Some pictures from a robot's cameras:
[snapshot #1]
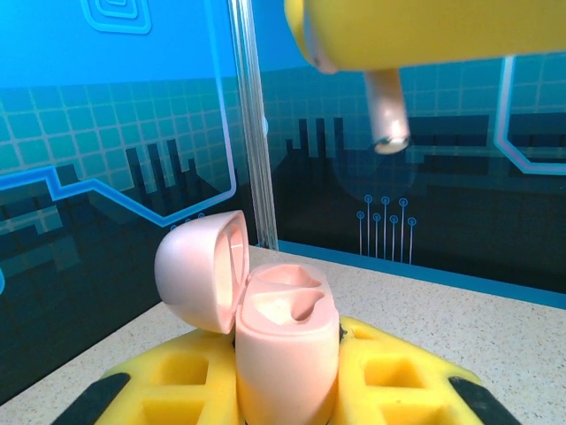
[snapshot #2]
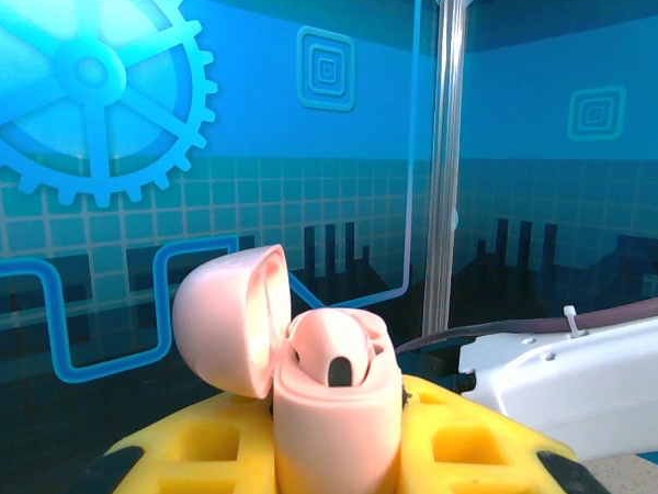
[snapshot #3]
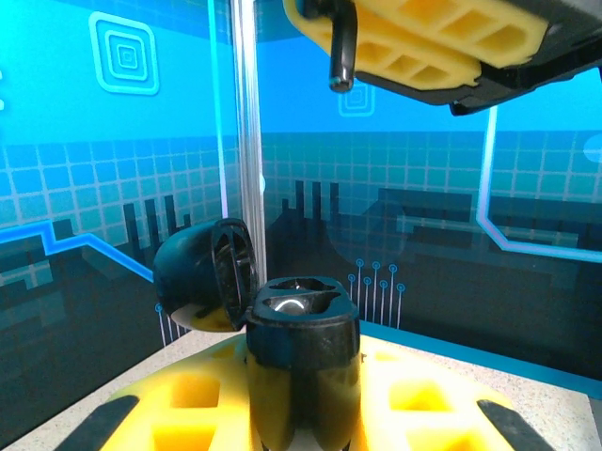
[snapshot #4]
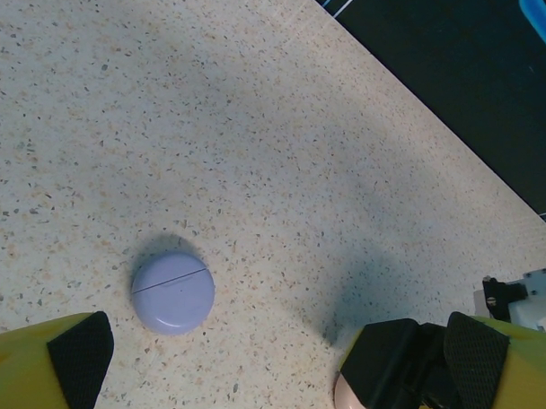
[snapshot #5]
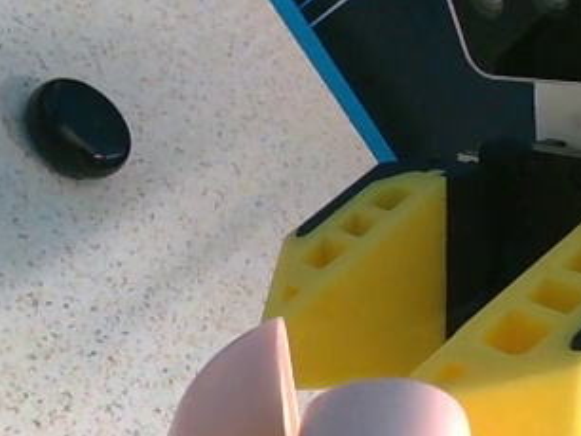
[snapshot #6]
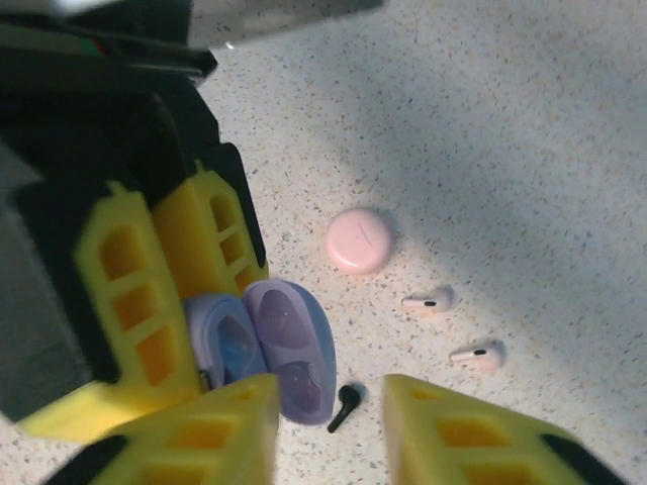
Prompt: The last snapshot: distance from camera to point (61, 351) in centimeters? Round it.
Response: It's roughly 7cm from the lens.

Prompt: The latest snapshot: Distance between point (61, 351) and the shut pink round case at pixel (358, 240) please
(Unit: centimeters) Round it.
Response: Roughly 22cm in a straight line.

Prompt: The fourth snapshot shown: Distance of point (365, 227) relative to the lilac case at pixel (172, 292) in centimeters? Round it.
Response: Around 21cm, point to point.

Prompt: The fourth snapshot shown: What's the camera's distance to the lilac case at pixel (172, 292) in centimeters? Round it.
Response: About 20cm.

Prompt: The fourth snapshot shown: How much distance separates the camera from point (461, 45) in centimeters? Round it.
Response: About 41cm from the camera.

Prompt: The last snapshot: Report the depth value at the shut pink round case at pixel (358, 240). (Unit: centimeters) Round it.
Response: Looks like 28cm.

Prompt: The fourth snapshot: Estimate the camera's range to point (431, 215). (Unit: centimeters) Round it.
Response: Looks like 41cm.

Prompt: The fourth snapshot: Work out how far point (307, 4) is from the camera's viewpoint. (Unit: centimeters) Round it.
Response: That's 39cm.

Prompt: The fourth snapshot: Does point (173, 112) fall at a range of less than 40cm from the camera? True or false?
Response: True.

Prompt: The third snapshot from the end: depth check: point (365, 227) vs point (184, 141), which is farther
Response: Point (365, 227) sits farther back.

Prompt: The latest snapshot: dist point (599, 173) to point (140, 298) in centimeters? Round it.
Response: Around 33cm.

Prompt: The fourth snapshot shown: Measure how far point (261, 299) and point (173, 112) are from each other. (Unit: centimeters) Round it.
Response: 15cm

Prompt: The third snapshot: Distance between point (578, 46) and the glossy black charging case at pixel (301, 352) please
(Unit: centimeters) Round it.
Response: The distance is about 11cm.

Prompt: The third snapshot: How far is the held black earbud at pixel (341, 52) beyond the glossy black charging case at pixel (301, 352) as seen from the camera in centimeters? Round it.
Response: The held black earbud at pixel (341, 52) is 3cm farther back.

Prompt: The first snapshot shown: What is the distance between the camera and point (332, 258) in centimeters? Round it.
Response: Depth: 79cm.

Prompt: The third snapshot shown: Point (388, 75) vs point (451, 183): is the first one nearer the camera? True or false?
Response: True.

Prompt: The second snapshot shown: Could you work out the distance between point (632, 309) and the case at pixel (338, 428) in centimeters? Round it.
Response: That's roughly 19cm.

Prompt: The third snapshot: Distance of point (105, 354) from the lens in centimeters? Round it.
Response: It's roughly 62cm from the lens.

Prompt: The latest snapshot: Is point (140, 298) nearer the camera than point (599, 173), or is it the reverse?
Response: Point (140, 298).

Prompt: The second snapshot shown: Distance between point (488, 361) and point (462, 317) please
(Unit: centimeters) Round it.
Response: 70cm

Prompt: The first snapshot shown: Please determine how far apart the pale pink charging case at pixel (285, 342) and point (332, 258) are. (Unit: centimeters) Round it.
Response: roughly 75cm

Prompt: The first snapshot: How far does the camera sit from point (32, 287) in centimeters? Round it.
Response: Looks like 48cm.

